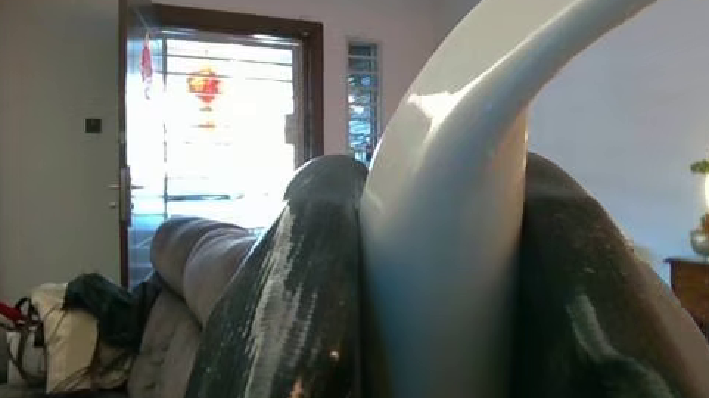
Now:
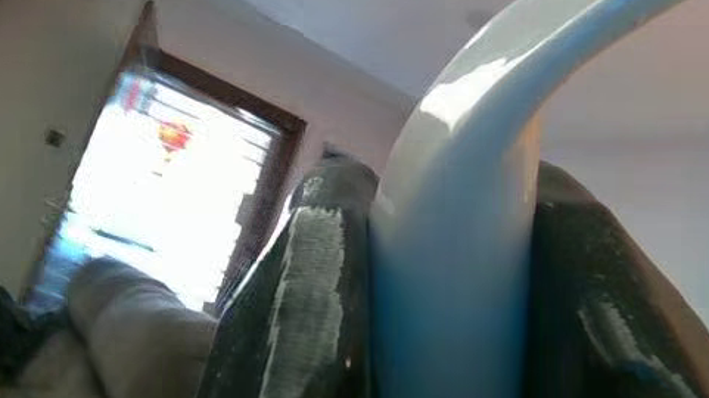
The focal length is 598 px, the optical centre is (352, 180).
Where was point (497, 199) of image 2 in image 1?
moved
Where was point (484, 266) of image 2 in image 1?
moved
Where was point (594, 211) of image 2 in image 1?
on the gripper
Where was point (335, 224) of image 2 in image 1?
moved
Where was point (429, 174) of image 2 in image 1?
moved
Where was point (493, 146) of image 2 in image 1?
moved
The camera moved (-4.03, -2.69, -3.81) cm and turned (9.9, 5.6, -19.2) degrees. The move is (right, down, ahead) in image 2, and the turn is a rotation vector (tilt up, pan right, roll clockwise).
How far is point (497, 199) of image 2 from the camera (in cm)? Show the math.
Match in image 1: it moved, so can't triangulate
Estimated depth ≈ 6.5 cm
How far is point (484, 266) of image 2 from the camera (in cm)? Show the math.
Match in image 1: it moved, so can't triangulate
Estimated depth ≈ 6.7 cm
